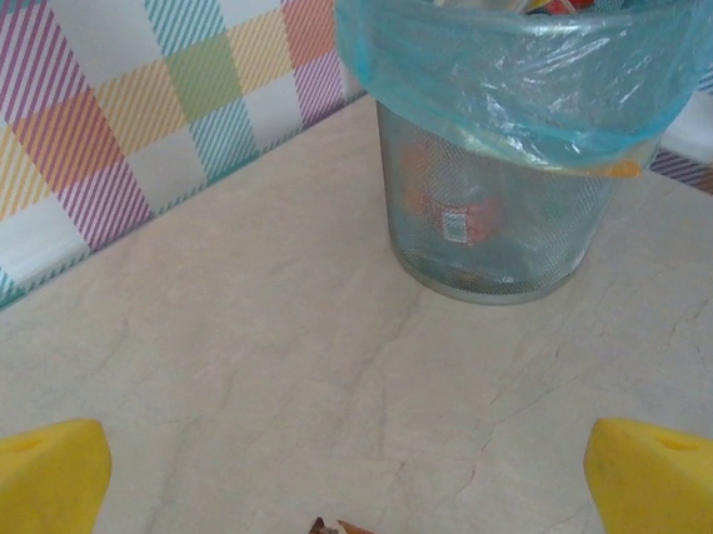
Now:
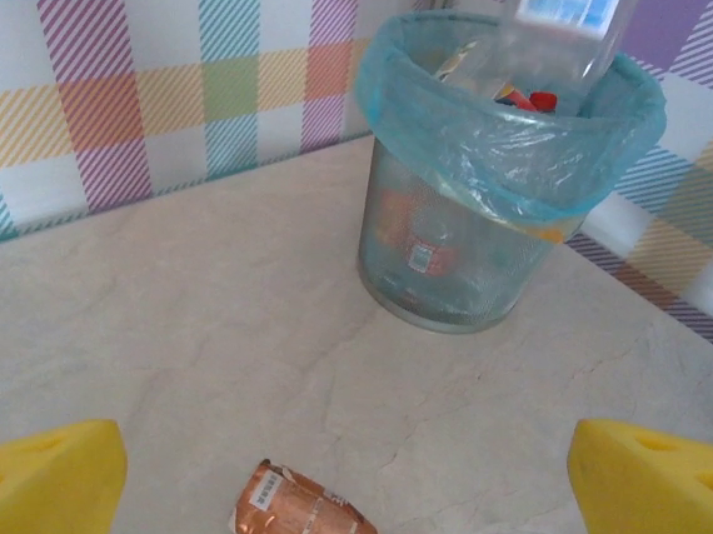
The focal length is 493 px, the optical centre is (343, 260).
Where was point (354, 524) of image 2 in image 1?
out of view
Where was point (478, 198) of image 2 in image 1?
[518, 146]
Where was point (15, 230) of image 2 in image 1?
[19, 289]
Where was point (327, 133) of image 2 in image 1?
[328, 98]
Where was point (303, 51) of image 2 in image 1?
[277, 13]
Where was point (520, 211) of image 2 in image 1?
[578, 150]
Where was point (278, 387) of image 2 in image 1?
[323, 414]
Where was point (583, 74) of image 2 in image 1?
out of view
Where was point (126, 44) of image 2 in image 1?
[71, 59]
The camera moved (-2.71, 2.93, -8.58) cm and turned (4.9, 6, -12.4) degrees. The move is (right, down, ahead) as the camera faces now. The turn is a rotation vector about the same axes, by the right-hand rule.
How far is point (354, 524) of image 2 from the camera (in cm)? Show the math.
Match in image 1: out of view, so can't triangulate
Depth ≈ 35.9 cm
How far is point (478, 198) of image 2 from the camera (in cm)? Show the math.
Match in image 1: (518, 146)
Lens distortion: small
With the camera's turn undone = (518, 146) rotated by (-4.9, -6, 12.4) degrees = (475, 225)
Disparity in y = 225 - 198 = 27 px
Pixels from centre = 225 - 260 = -35 px
Depth = (focal length × move down - pixels from centre × move ahead) / disparity = (493 × 2.93 - (-35) × (-8.58)) / 27 = (1444.49 - 300.3) / 27 = 1144.19 / 27 = 42.4 cm
